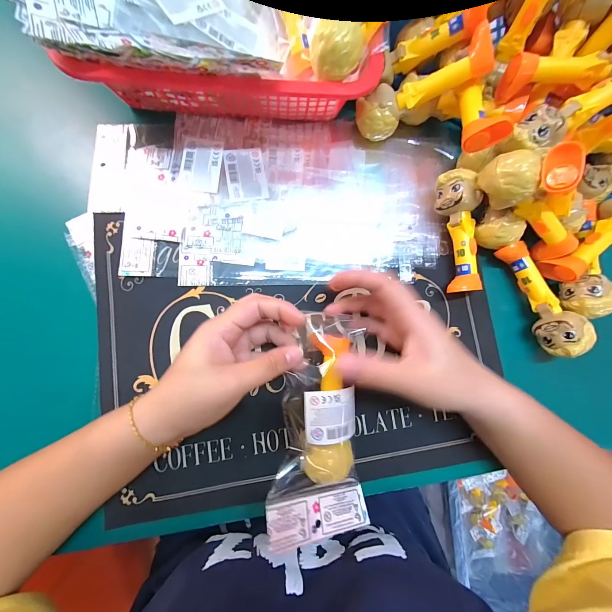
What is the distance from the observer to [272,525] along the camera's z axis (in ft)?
0.666

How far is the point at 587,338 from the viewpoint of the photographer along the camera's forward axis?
0.857 ft

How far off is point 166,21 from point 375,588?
0.467 m

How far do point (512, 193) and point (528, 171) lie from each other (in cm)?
1.8

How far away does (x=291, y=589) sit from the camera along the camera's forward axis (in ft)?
0.670

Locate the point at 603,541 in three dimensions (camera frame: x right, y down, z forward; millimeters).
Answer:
(235, 186, 221)

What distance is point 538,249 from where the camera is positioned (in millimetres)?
296

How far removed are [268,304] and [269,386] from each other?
9.3 cm

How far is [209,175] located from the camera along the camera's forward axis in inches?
11.23

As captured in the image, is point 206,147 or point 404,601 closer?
point 404,601

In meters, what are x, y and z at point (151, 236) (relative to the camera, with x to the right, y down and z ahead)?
(-0.150, -0.068, 0.274)

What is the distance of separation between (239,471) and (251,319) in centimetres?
14.7

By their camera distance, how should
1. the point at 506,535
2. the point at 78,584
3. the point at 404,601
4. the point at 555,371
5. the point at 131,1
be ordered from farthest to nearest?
the point at 506,535
the point at 555,371
the point at 78,584
the point at 131,1
the point at 404,601

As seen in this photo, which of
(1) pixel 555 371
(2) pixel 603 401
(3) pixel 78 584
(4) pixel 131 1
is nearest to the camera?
(4) pixel 131 1

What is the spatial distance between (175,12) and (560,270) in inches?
16.90

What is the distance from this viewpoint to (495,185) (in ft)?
0.805

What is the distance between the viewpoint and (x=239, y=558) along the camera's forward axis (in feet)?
0.699

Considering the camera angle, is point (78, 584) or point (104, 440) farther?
point (78, 584)

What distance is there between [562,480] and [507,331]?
14.8cm

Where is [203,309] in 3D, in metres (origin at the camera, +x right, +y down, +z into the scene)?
(-0.100, 0.004, 0.273)

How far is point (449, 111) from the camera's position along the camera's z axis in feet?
0.963

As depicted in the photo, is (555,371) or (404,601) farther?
(555,371)

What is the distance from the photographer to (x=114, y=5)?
224mm
